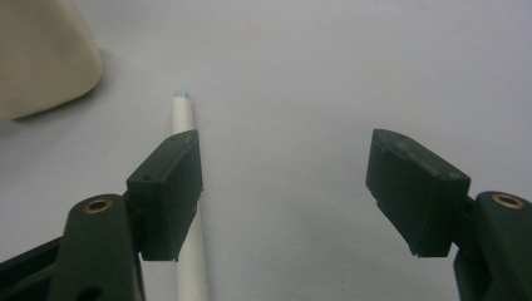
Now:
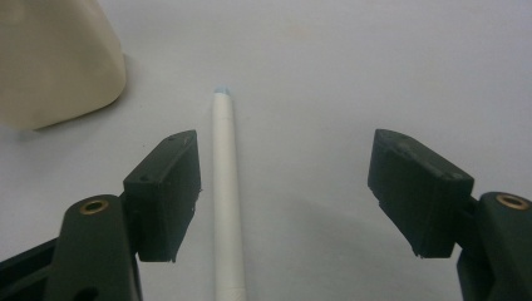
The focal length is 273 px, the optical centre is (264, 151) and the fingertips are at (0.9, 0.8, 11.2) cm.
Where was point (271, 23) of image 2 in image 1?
[232, 24]
